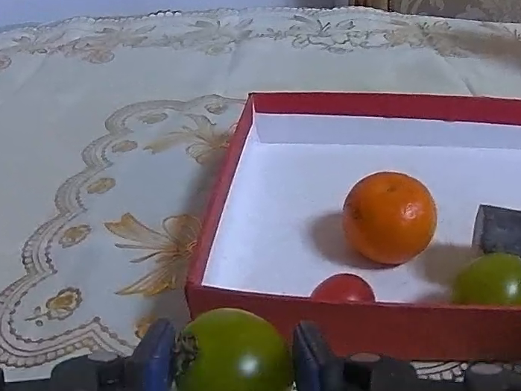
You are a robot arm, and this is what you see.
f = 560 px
To help someone find the green tomato at x=233, y=380, should I tell them to look left of the orange at x=390, y=215 in the image?
Yes
If every pixel's x is replaced by image width minus x, does the red tomato at x=340, y=286 then sit to the left or right of the green tomato at x=233, y=380?
Left
A rope from the camera is just long enough to reach the orange at x=390, y=215. Would it reach the green tomato at x=233, y=380 too?
Yes
Should someone behind the camera, looking the same way, grab the red tomato at x=340, y=286 with their left or right hand to avoid reaching across their body?
Right
